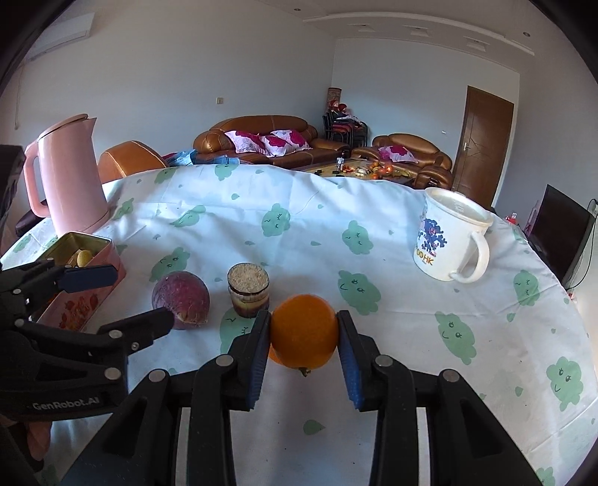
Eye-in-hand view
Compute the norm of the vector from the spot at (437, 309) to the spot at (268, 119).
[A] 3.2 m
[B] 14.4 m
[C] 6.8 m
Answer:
[A] 3.2 m
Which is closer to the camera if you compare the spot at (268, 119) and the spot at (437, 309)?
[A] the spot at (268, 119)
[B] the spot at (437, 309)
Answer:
[B] the spot at (437, 309)
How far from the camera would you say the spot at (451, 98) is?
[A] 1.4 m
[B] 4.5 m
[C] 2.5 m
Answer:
[C] 2.5 m
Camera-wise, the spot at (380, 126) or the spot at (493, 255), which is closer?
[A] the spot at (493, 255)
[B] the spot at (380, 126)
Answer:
[A] the spot at (493, 255)
